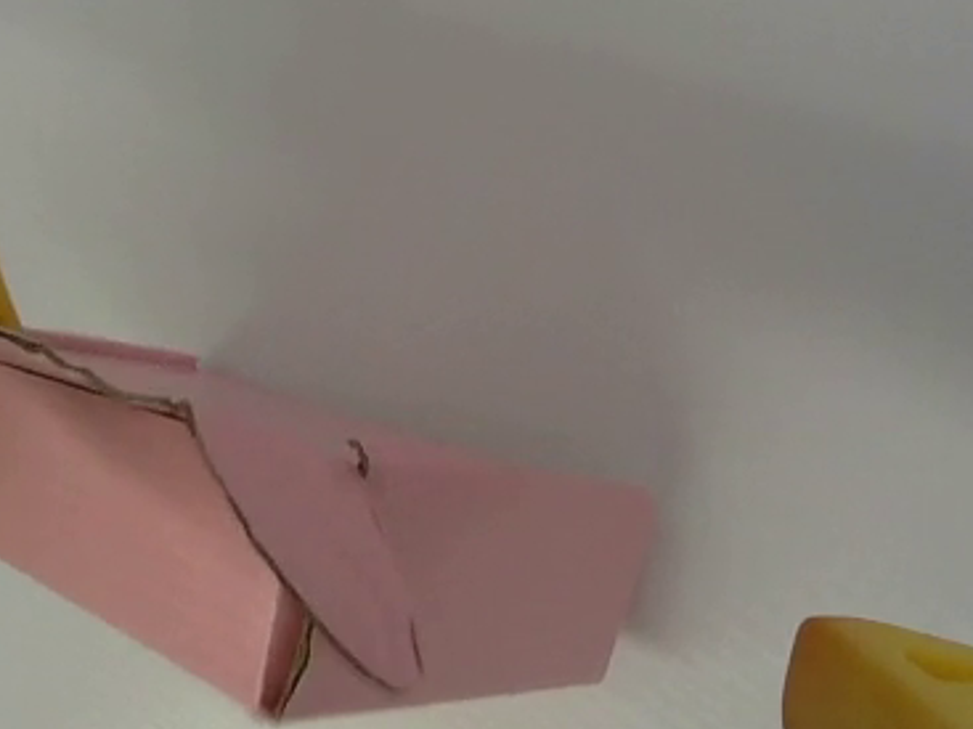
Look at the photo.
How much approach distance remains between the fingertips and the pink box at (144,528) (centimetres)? It's 5.4 centimetres.
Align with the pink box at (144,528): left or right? I'm going with left.
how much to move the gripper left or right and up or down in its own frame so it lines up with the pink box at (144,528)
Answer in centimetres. You'd move 3.4 centimetres left and 2.8 centimetres down.
